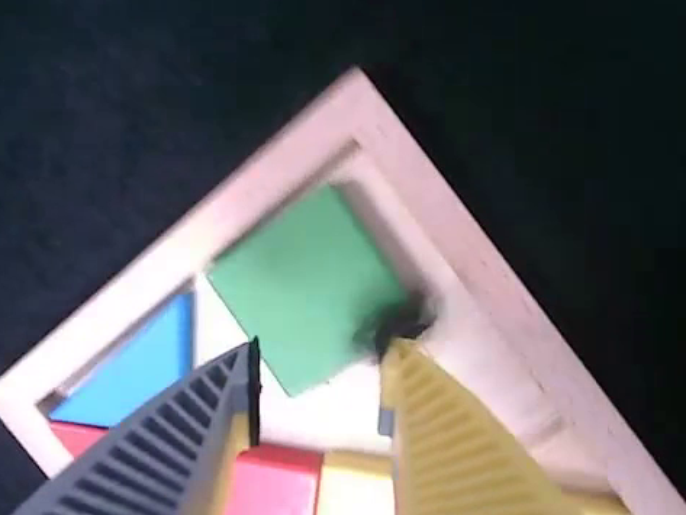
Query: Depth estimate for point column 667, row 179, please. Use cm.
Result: 13.6 cm.
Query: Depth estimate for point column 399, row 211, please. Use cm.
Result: 13.8 cm.
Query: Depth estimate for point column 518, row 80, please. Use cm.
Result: 13.4 cm.
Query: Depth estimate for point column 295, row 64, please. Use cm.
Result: 13.6 cm.
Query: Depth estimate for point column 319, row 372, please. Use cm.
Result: 14.3 cm.
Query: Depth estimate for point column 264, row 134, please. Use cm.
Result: 13.9 cm.
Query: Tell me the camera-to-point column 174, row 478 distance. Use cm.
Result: 8.9 cm.
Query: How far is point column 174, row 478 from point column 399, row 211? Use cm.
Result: 7.2 cm.
